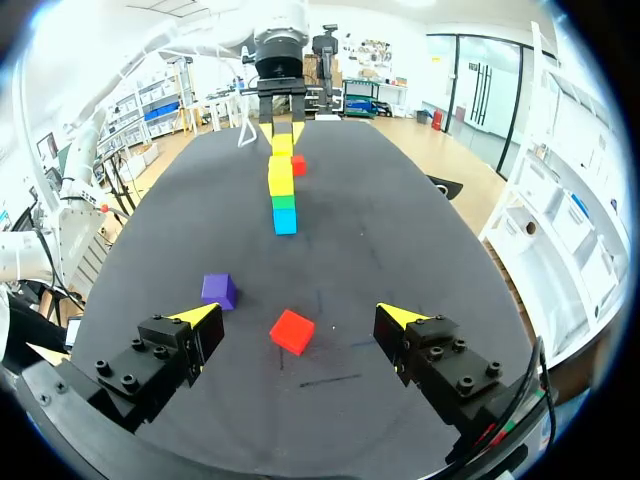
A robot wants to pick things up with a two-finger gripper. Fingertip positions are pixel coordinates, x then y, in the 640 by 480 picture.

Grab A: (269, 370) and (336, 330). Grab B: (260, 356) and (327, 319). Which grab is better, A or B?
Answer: B

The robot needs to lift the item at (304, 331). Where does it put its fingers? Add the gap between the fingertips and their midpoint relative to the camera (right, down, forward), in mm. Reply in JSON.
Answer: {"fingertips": [[271, 324], [317, 349]], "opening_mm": 53, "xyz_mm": [-12, 102, 189]}

